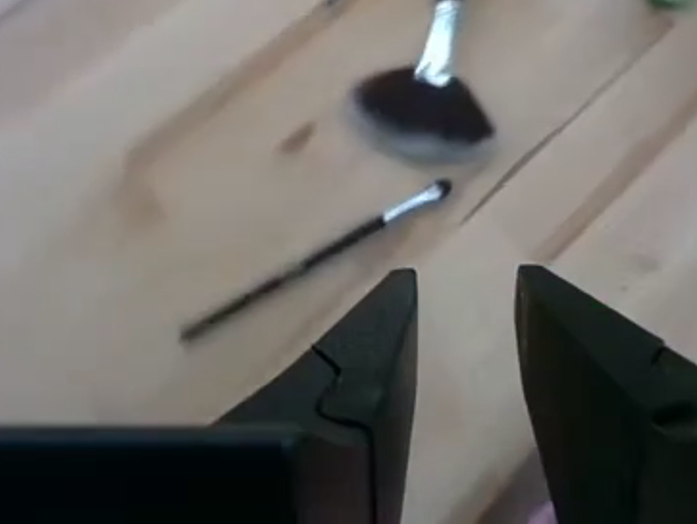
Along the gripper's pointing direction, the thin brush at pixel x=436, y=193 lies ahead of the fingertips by 18.8 cm.
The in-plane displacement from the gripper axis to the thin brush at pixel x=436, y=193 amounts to 0.2 cm right and 5.3 cm down.
